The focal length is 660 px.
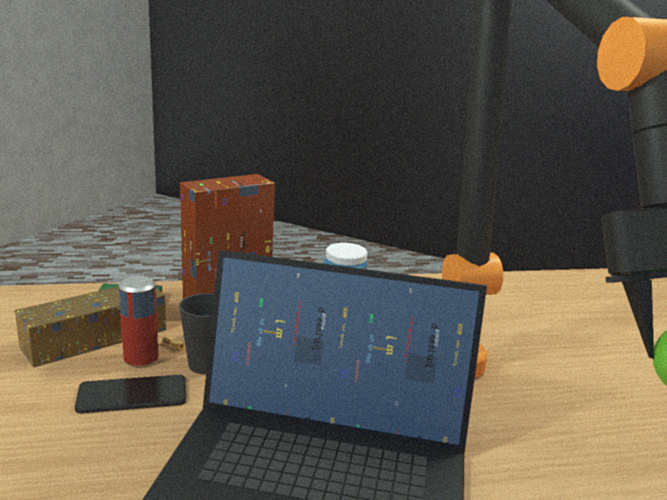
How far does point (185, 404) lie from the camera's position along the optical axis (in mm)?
927

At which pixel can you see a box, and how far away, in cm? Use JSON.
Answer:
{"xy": [223, 225], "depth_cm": 113.2}

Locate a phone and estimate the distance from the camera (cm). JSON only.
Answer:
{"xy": [131, 393], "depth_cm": 93.0}

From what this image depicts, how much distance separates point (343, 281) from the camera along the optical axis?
860 millimetres

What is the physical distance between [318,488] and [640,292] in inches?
16.50

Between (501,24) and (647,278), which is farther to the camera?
(501,24)

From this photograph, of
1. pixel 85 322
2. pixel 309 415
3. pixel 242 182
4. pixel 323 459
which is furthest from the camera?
pixel 242 182

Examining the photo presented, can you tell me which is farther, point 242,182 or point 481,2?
point 242,182

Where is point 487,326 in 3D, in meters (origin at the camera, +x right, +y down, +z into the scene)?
(0.284, 0.141, 1.210)

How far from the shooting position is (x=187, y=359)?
103.9cm

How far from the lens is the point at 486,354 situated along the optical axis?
1045 mm

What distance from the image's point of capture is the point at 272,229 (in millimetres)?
1195

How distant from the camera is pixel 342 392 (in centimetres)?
86.9

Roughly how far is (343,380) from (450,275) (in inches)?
9.90

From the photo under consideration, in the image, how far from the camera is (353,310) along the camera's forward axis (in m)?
0.86

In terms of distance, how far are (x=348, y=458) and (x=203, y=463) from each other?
0.18 meters

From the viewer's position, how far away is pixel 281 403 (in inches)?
34.80

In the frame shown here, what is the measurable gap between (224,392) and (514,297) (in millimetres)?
684

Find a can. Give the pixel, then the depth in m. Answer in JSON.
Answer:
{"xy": [138, 321], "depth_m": 0.976}

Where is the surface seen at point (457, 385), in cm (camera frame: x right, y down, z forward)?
(15.9, 17.4, 84.3)
